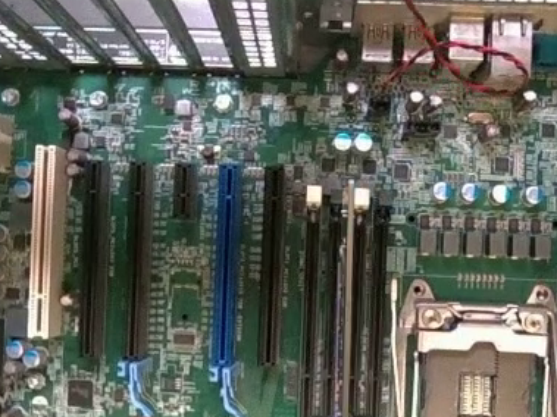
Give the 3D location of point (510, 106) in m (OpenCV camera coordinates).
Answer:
(0.107, -0.047, 0.268)

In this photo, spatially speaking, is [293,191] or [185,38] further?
[293,191]

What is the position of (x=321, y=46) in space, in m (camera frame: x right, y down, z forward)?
(0.020, -0.073, 0.271)

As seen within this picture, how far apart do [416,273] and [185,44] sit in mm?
140

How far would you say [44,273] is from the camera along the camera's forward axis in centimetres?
25.4

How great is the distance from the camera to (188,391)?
0.855 feet

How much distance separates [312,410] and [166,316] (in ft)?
0.261

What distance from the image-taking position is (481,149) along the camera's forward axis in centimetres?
26.7

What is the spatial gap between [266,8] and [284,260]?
11.0cm

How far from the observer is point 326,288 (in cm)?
26.0

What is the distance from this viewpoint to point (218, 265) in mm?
259

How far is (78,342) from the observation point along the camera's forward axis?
10.42 inches

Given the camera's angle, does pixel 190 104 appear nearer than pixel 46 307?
No

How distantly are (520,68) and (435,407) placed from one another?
149 mm

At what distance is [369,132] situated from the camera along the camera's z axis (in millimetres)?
270

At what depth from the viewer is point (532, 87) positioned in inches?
10.57

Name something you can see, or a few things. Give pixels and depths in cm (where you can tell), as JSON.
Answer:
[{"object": "CPU socket", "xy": [479, 397], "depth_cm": 25.2}, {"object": "ram", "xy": [350, 323]}]
